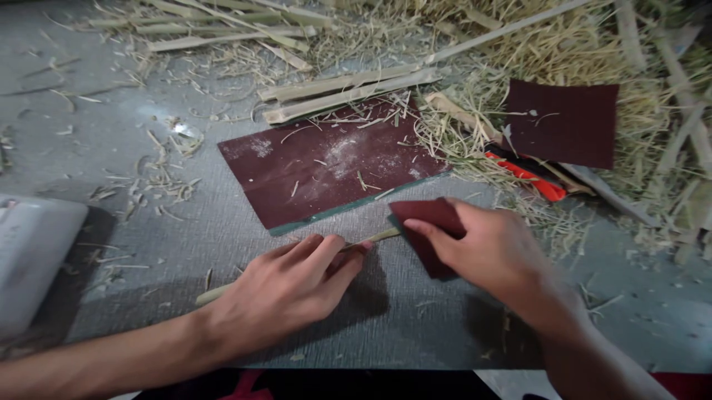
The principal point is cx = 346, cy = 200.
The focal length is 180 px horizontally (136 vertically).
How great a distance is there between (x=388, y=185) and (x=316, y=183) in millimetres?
79

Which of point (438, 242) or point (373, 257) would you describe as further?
point (373, 257)

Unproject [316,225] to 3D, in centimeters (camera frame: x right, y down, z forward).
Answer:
(-3.1, 3.5, 18.3)

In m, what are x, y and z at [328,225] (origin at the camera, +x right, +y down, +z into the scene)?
(-0.019, 0.035, 0.184)

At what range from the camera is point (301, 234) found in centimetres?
18.0

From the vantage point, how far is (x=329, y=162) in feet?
0.626

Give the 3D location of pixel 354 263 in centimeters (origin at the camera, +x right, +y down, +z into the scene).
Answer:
(0.7, 6.9, 14.4)

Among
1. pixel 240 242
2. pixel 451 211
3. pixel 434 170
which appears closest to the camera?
pixel 451 211

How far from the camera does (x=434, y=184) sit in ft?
0.662

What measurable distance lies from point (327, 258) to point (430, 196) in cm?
14.5

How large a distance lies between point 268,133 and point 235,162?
0.172 ft

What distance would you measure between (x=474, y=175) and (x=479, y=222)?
0.360 feet

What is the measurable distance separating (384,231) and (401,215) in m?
0.029

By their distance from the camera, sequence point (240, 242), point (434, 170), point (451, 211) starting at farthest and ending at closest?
point (434, 170), point (240, 242), point (451, 211)

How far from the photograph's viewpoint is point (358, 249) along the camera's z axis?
167 mm

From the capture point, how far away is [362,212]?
190mm

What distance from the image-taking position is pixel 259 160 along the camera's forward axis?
18.2 centimetres

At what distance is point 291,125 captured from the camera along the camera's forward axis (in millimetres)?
190

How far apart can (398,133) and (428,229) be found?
14.3 centimetres

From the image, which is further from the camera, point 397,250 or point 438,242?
point 397,250

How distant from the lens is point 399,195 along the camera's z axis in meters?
0.196

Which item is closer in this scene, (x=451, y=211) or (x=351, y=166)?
(x=451, y=211)

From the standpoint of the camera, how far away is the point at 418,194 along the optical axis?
19.9 cm
